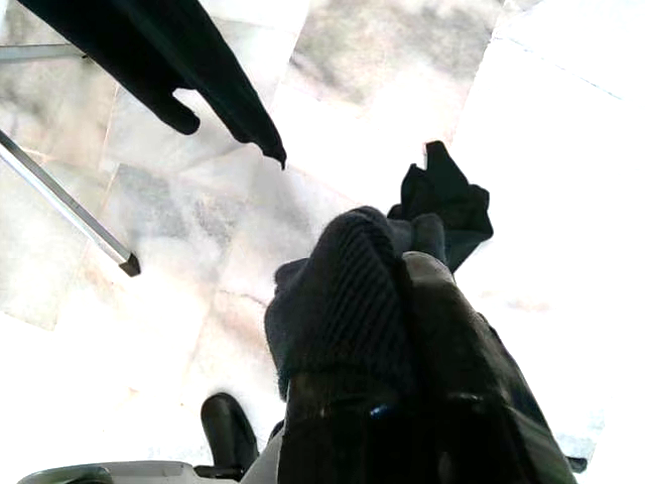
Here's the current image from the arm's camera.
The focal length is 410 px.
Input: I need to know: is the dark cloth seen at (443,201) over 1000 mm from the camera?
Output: No.
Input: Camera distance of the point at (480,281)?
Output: 620 mm.
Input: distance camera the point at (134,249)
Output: 706 mm.
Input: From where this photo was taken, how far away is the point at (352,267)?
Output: 66 mm.
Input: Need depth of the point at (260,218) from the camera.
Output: 677 mm.
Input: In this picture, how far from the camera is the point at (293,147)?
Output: 682 mm.
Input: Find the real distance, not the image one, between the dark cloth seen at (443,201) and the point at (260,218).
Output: 296 mm.
